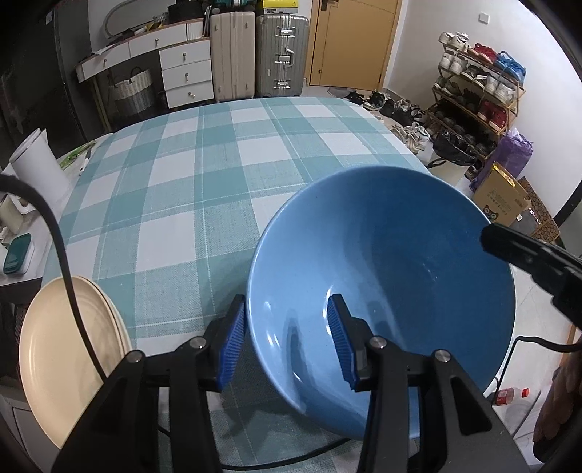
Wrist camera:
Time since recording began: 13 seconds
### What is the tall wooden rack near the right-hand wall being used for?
Storing shoes

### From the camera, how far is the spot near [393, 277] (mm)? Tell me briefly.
Roughly 180 millimetres.

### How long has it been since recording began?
13 seconds

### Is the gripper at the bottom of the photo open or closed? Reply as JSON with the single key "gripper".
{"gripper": "open"}

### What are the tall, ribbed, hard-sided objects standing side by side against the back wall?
They are suitcases.

